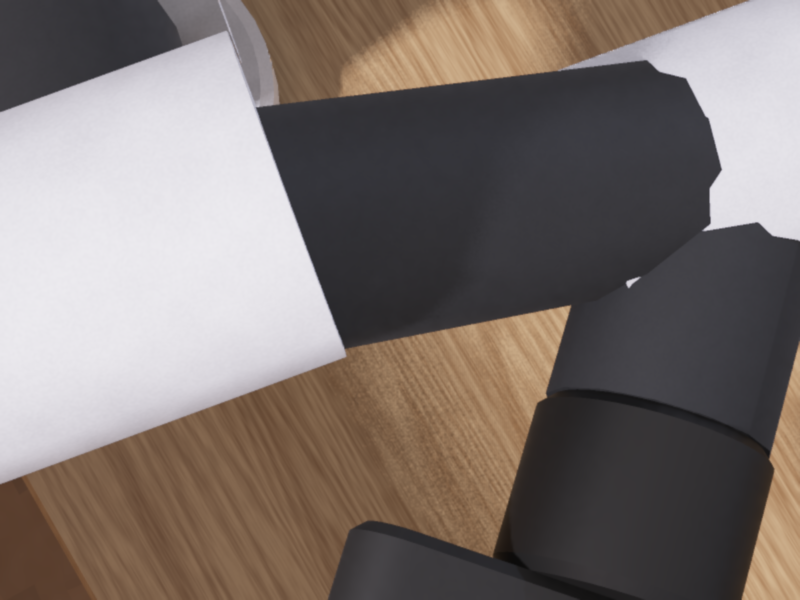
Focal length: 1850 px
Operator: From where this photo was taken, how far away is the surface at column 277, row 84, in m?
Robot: Somewhere near 0.62 metres.
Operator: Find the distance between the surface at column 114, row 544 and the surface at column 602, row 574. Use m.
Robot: Approximately 0.25 metres.
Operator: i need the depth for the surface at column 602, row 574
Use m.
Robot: Estimated at 0.40 metres.
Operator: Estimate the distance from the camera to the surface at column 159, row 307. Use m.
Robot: Roughly 0.35 metres from the viewpoint.
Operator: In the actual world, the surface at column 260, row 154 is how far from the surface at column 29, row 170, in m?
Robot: ~0.04 metres
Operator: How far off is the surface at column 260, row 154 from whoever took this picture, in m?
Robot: It's 0.35 metres away.
